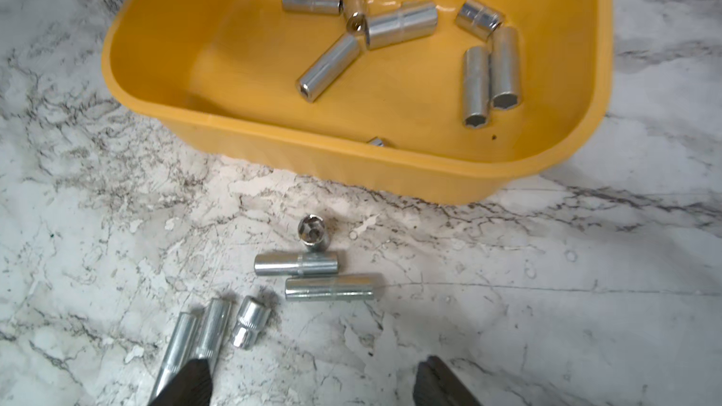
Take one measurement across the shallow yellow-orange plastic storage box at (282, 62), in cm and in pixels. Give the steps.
Physical size ≈ 23.9 cm
Edges: (102, 62), (611, 62)
Size in the image = 611 - 102 = 509 px
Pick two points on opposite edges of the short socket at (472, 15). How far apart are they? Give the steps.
Physical size ≈ 2.6 cm
Edges: (460, 9), (495, 28)
Size in the image = √((495 - 460)² + (28 - 9)²) = 40 px
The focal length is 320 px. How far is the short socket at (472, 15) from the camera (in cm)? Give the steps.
Distance = focal length · physical size / size in the image = 320 · 2.6 / 40 = 20.8 cm
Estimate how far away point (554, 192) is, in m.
0.178
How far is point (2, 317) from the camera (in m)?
0.204
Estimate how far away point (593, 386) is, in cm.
14.7
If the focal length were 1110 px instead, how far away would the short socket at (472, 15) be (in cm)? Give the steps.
Distance = focal length · physical size / size in the image = 1110 · 2.6 / 40 = 72.2 cm
